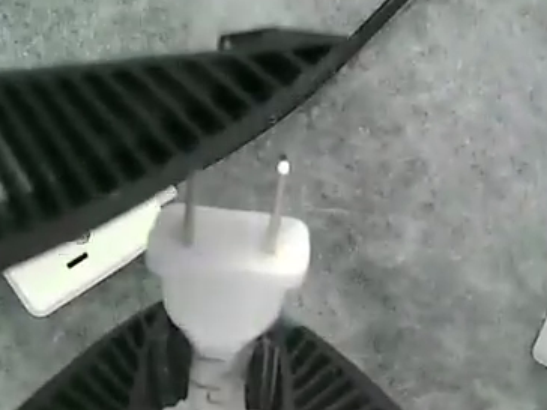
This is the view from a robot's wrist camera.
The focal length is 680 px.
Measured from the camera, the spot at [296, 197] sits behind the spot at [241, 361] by 113 millimetres.
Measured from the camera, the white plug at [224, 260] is 104 millimetres away.
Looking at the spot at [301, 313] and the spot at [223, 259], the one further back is the spot at [301, 313].
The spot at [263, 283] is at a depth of 105 millimetres.
